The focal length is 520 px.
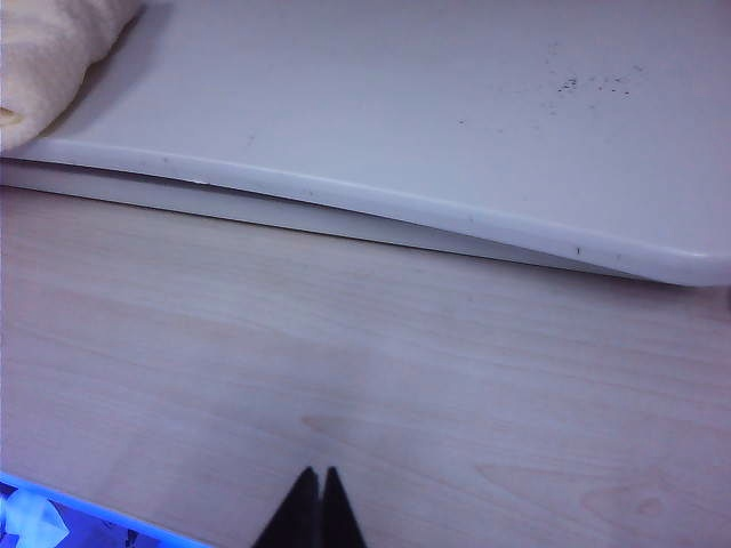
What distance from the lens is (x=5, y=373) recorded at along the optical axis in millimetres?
274

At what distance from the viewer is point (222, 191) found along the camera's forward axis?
0.287 meters

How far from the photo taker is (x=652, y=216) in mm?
212

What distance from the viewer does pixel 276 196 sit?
0.271 meters
